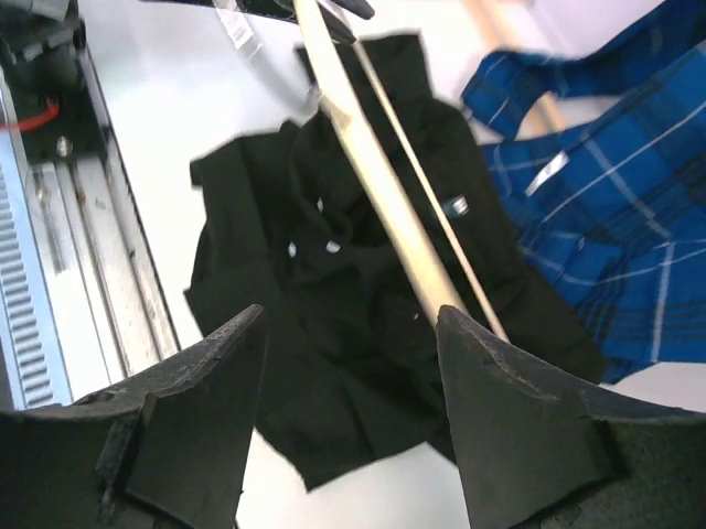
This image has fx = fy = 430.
the surface at (x=127, y=346) z-depth	38.4 centimeters.
the surface at (x=429, y=363) z-depth	41.0 centimeters.
the surface at (x=427, y=118) z-depth	42.7 centimeters.
the surface at (x=428, y=56) z-depth	63.6 centimeters.
the surface at (x=623, y=366) z-depth	43.4 centimeters.
the surface at (x=514, y=455) z-depth	8.0 centimeters.
measured depth of the surface at (x=444, y=201)	40.3 centimeters.
